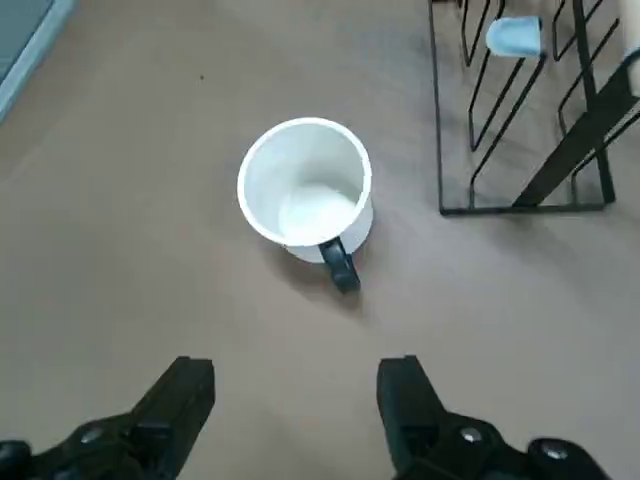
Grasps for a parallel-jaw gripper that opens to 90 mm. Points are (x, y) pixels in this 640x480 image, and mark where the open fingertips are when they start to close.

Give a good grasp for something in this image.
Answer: [[234, 202], [324, 210]]

